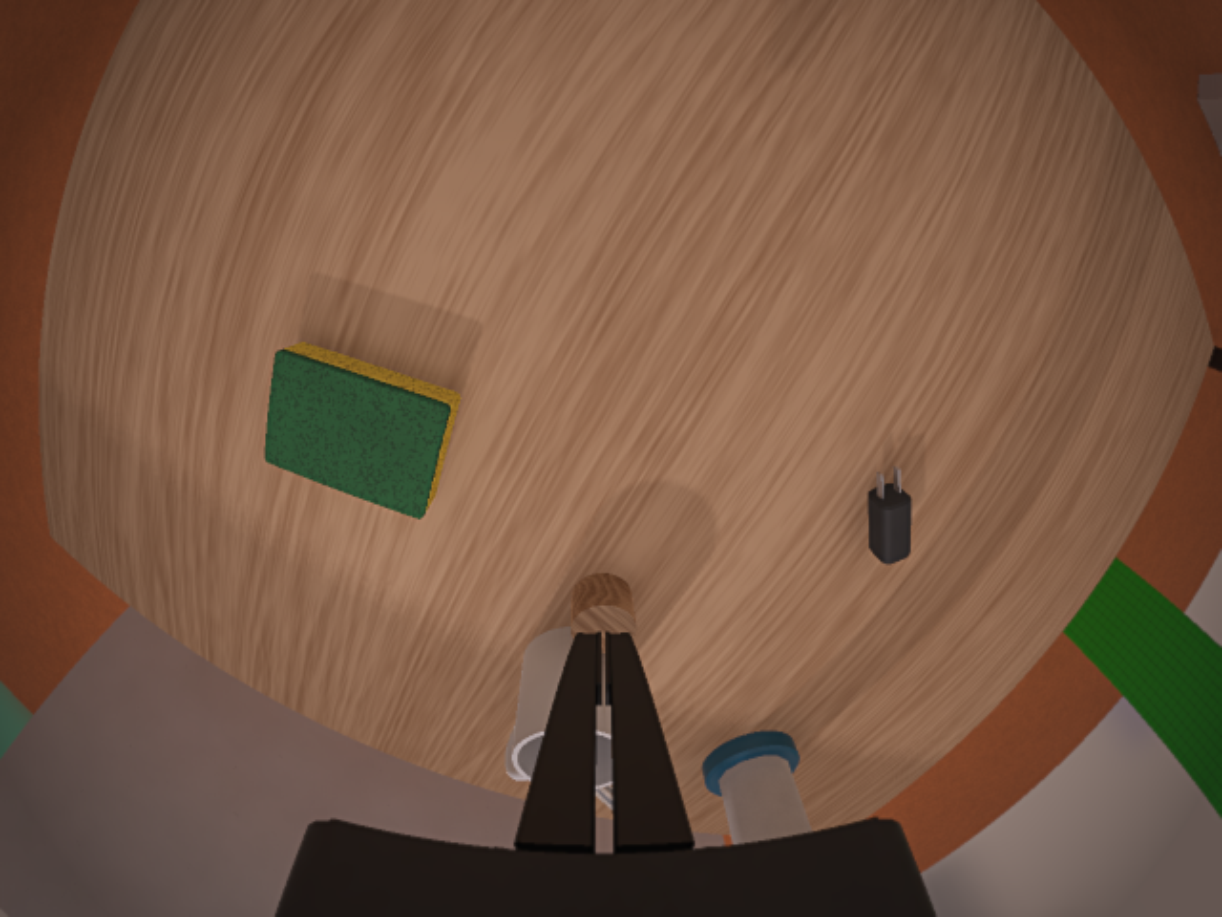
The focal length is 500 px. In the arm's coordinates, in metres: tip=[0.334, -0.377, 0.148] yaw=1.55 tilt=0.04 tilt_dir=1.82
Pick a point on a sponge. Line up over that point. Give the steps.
Sponge: pixel (359, 426)
Spot straight below the gripper: (593, 452)
Error right in the image: about -0.119 m
Error up in the image: about 0.027 m
Image right, in the arm's axes = (cos(yaw), sin(yaw)) = (cos(1.55), sin(1.55)) = (0.021, 1.000)
Image up, in the arm's axes = (-sin(yaw), cos(yaw)) = (-1.000, 0.021)
Move = error right * image right + error up * image up = -0.119 * (0.021, 1.000) + 0.027 * (-1.000, 0.021) = (-0.029, -0.118) m
New position = tip + move = (0.334, -0.377) + (-0.029, -0.118) = (0.305, -0.495) m
Distance to move = sqrt((-0.029)^2 + (-0.118)^2) = 0.122 m
Already lined up (within 0.02 m)? 0.122 >= 0.02, so no
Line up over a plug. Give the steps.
Plug: pixel (888, 520)
Spot straight below the gripper: (593, 452)
Error right in the image: about 0.177 m
Error up in the image: about -0.035 m
Image right, in the arm's axes = (cos(yaw), sin(yaw)) = (cos(1.55), sin(1.55)) = (0.021, 1.000)
Image up, in the arm's axes = (-sin(yaw), cos(yaw)) = (-1.000, 0.021)
Move = error right * image right + error up * image up = 0.177 * (0.021, 1.000) + (-0.035) * (-1.000, 0.021) = (0.039, 0.176) m
New position = tip + move = (0.334, -0.377) + (0.039, 0.176) = (0.373, -0.201) m
Distance to move = sqrt(0.039^2 + 0.176^2) = 0.180 m
Already lined up (within 0.02 m)? 0.180 >= 0.02, so no
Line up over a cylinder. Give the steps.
Cylinder: pixel (602, 606)
Spot straight below the gripper: (593, 452)
Error right in the image: about 0.004 m
Error up in the image: about -0.080 m
Image right, in the arm's axes = (cos(yaw), sin(yaw)) = (cos(1.55), sin(1.55)) = (0.021, 1.000)
Image up, in the arm's axes = (-sin(yaw), cos(yaw)) = (-1.000, 0.021)
Move = error right * image right + error up * image up = 0.004 * (0.021, 1.000) + (-0.080) * (-1.000, 0.021) = (0.080, 0.002) m
New position = tip + move = (0.334, -0.377) + (0.080, 0.002) = (0.414, -0.375) m
Distance to move = sqrt(0.080^2 + 0.002^2) = 0.080 m
Already lined up (within 0.02 m)? 0.080 >= 0.02, so no
